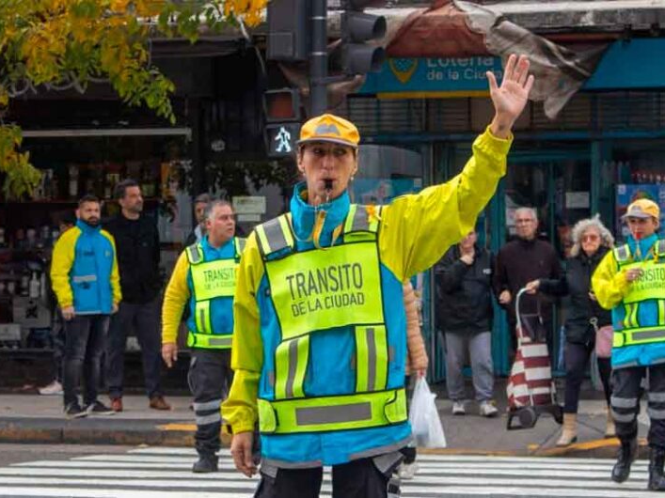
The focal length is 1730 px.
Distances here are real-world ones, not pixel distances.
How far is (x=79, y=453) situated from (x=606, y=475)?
464cm

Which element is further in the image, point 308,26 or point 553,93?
point 553,93

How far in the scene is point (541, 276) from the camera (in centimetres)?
1559

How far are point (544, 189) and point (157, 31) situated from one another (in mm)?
4551

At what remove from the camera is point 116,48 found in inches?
598

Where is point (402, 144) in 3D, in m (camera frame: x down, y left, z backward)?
(-1.10, -0.73, -18.22)

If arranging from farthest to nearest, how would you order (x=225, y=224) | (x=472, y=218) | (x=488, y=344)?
(x=488, y=344)
(x=225, y=224)
(x=472, y=218)

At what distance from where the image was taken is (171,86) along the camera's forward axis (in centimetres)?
1569

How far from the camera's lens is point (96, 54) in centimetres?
1529

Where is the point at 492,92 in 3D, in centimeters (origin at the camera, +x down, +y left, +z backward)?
(-51, -52, -565)

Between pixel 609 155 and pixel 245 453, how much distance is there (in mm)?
12346

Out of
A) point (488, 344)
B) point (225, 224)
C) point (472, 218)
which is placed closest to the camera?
point (472, 218)

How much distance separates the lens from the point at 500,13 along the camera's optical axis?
1631 centimetres

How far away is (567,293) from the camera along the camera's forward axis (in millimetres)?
14231

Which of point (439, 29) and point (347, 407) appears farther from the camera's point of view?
point (439, 29)

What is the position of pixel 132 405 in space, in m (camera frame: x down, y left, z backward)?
(1.58, 2.02, -17.47)

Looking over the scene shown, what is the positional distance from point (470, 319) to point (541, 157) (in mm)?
2695

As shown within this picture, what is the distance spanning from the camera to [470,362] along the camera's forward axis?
16.8 metres

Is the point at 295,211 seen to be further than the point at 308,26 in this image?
No

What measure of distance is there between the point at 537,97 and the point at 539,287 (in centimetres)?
300

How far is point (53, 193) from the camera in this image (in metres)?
18.9

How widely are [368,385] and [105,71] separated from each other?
10.5 meters

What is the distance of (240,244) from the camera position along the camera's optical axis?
12.3 m
